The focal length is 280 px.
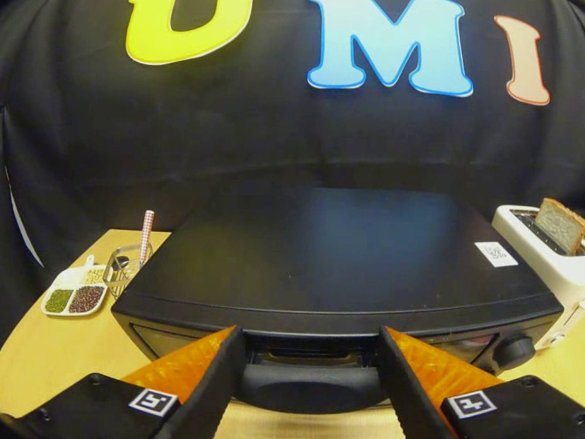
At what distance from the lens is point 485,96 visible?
437 millimetres

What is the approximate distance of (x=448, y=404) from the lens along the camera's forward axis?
56mm

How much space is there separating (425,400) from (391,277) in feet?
0.373

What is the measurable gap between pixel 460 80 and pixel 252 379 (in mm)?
652

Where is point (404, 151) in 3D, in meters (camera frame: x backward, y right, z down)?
(-0.512, 0.226, -0.161)

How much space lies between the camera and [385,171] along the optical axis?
53.3 cm

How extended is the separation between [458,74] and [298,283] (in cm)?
58.4

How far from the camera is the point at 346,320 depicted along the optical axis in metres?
0.141

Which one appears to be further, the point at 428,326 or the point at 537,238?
the point at 537,238

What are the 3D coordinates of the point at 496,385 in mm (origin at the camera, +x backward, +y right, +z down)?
(-56, 68, 66)

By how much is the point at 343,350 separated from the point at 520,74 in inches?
29.84

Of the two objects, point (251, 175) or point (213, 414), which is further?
point (251, 175)

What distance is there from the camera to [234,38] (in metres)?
0.417

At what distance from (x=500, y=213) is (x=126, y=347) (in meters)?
0.587

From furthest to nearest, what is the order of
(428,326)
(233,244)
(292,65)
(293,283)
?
(292,65)
(233,244)
(293,283)
(428,326)

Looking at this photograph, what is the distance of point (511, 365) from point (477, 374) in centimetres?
12.6

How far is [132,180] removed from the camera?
52.9 cm

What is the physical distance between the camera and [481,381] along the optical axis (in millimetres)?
67

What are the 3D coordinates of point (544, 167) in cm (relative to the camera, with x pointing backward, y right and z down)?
(-49.0, 67.0, -16.6)

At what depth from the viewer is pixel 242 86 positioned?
1.521 ft

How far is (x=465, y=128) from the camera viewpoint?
478mm

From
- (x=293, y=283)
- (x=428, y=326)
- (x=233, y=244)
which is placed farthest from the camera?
(x=233, y=244)
